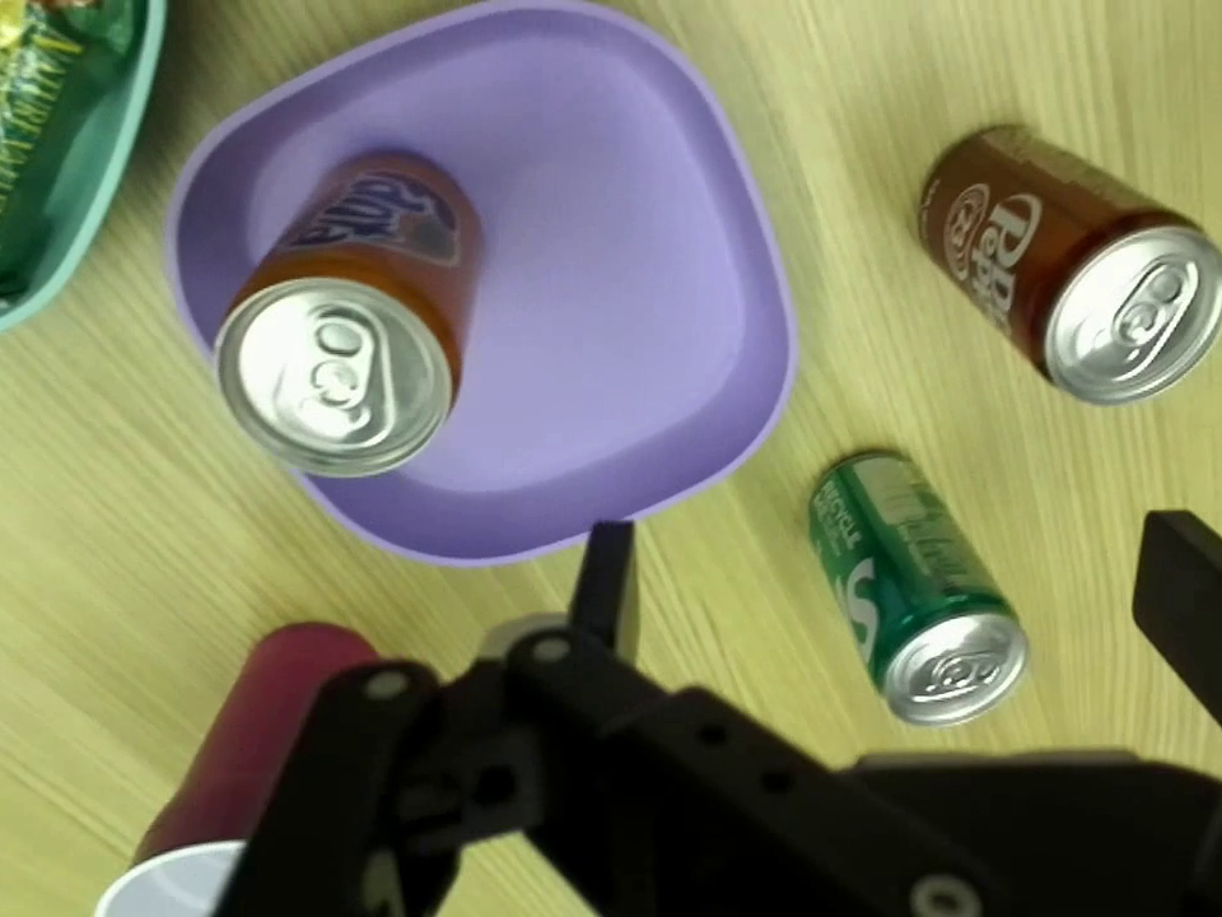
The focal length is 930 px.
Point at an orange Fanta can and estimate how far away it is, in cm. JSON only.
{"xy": [399, 255], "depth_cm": 23.0}
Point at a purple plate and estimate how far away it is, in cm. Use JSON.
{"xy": [615, 280], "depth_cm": 33.6}
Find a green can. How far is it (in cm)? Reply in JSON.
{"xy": [908, 573], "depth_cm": 33.0}
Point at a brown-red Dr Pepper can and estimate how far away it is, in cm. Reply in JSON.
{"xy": [1044, 243], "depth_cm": 26.1}
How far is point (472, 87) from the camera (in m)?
0.292
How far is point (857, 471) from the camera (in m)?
0.381
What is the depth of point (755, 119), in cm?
31.5
